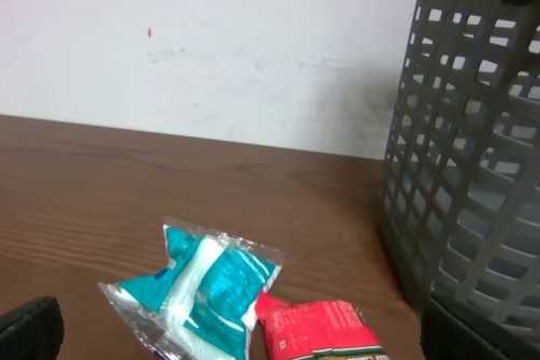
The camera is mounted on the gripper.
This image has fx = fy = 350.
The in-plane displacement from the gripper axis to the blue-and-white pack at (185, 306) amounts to 1.1 inches to the left and 3.7 inches down.
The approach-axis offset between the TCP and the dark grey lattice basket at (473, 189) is 5.3 inches.
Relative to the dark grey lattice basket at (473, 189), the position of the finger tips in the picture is lower.
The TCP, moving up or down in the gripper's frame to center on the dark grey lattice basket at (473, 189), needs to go 1.0 inches down.
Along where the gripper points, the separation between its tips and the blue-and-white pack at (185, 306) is 4.0 inches.
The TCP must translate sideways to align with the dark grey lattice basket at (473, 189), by 6.4 inches to the right.
